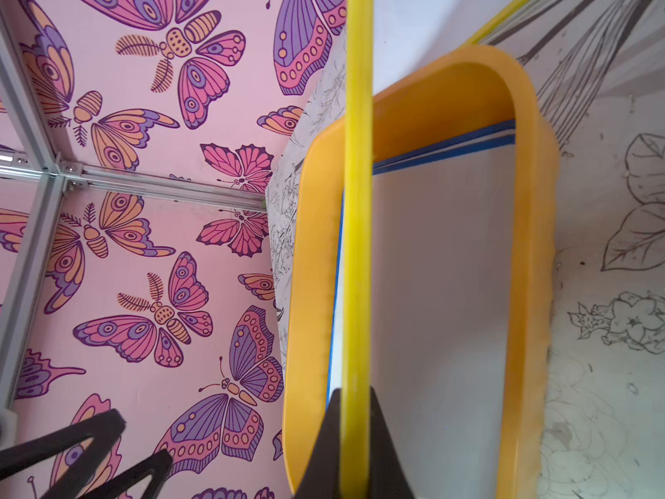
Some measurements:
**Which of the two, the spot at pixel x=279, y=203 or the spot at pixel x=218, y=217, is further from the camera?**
spot at pixel x=218, y=217

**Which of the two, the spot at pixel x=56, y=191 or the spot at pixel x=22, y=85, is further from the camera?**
spot at pixel x=56, y=191

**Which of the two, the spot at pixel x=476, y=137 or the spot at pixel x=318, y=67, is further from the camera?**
spot at pixel x=318, y=67

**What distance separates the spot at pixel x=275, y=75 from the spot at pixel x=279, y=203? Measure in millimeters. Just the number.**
220

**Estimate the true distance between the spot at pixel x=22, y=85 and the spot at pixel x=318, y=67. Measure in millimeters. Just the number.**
409

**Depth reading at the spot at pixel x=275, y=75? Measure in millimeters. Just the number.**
475

